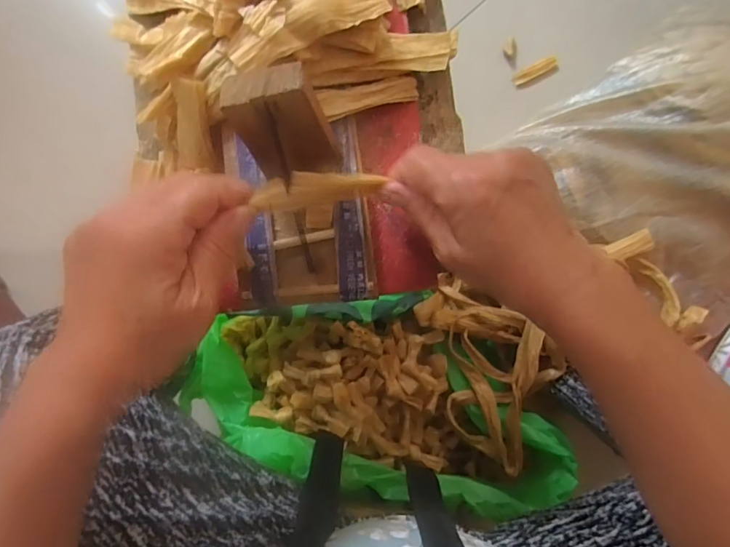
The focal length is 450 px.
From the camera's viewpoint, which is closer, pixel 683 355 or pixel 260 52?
pixel 683 355

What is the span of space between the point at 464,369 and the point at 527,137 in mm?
318

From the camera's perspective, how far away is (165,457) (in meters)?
0.332

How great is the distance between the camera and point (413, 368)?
0.570m

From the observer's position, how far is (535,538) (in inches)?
15.83

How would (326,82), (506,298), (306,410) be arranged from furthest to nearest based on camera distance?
(306,410) → (326,82) → (506,298)

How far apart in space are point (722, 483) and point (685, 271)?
0.457m

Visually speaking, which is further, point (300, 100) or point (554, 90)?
point (554, 90)

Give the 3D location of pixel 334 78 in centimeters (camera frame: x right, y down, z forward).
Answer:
(-1.9, -12.3, 28.2)

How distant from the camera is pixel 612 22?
0.740 m

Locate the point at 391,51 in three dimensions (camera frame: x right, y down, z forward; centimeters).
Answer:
(1.7, -14.3, 28.8)

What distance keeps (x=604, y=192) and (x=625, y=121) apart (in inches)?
3.87

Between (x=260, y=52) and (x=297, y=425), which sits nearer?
(x=260, y=52)

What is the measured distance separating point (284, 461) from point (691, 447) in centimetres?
36.6

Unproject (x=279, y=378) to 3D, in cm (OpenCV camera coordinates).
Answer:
(-10.4, 12.8, 54.5)

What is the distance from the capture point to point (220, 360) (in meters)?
0.512

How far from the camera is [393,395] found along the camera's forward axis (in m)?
0.560

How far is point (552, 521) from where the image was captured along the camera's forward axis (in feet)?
1.359

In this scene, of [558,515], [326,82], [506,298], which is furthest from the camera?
[558,515]

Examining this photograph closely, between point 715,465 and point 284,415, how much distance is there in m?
0.431

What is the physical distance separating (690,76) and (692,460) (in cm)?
54.0

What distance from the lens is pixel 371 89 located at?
290 millimetres

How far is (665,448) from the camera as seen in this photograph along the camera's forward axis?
0.222m
